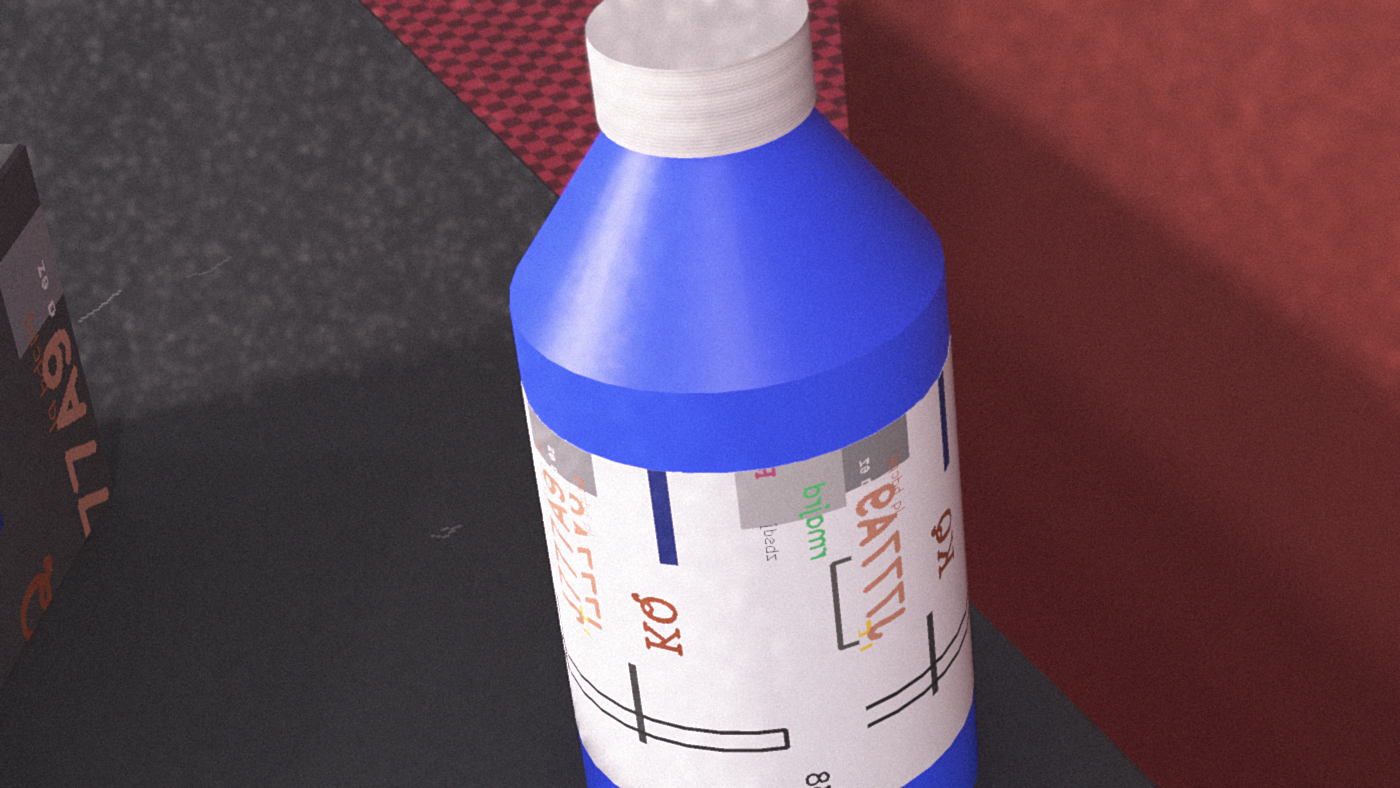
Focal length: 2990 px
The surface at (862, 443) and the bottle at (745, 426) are 1.8 cm apart.
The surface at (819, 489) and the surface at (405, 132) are 27.9 cm apart.
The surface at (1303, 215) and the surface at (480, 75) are 211.7 cm apart.
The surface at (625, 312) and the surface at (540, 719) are 10.9 cm apart.
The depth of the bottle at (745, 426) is 39.8 cm.
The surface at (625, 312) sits 39.9 cm from the camera.
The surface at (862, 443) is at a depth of 40.6 cm.
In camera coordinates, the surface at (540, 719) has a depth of 48.6 cm.
